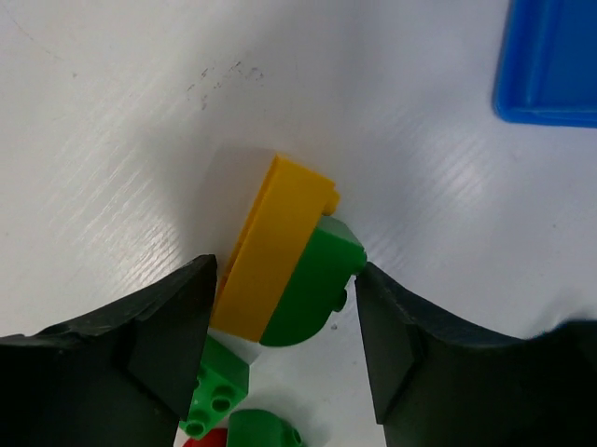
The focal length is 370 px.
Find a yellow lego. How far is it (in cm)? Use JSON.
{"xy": [295, 195], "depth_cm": 12.0}
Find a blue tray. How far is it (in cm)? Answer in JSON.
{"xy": [546, 86], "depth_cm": 12.7}
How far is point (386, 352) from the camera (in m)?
0.10
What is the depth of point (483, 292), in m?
0.17
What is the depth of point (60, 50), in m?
0.13
